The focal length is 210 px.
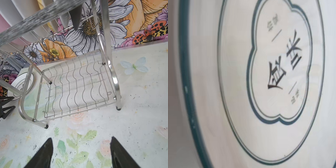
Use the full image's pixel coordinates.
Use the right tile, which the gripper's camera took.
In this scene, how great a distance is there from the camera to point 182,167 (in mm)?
96

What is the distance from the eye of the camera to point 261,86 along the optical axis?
0.135 m

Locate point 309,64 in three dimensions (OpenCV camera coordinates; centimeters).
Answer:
(4.5, -1.4, 18.2)

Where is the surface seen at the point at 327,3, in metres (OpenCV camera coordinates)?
(0.060, -0.060, 0.193)

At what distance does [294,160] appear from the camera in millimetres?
162

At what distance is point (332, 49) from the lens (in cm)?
20.4

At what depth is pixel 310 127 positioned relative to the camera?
185 mm

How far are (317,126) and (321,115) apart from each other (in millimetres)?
10

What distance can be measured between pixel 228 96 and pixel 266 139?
4.6 cm

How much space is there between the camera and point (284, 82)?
0.510 feet

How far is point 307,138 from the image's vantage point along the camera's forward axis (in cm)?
18.1

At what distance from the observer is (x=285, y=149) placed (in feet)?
0.515

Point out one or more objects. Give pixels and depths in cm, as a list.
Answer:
- plate [264, 81]: 13.8 cm
